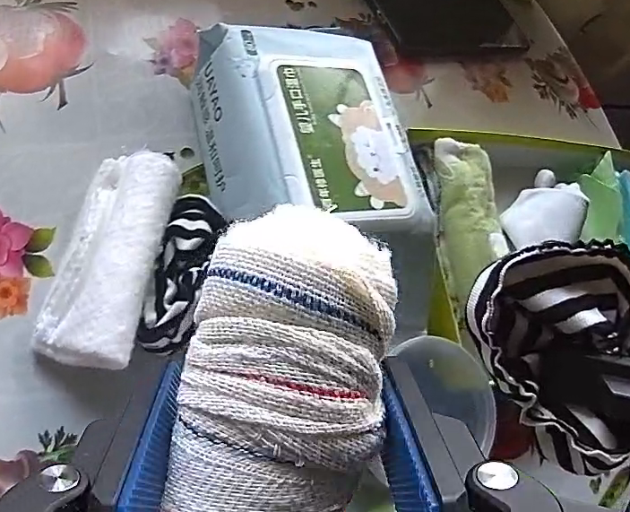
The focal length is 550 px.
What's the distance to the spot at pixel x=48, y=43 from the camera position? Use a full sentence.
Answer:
In this image, the depth of the spot at pixel x=48, y=43 is roughly 27.8 centimetres.
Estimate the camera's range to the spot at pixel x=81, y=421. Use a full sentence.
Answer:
The range from the camera to the spot at pixel x=81, y=421 is 22.3 centimetres.
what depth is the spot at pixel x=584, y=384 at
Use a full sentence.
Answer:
Measured from the camera, the spot at pixel x=584, y=384 is 15.4 centimetres away.
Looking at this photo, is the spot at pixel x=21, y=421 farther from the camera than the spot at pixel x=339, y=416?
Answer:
yes
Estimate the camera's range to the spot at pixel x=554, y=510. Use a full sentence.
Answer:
In this image, the depth of the spot at pixel x=554, y=510 is roughly 7.2 centimetres.
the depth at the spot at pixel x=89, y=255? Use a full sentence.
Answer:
The spot at pixel x=89, y=255 has a depth from the camera of 22.8 centimetres.
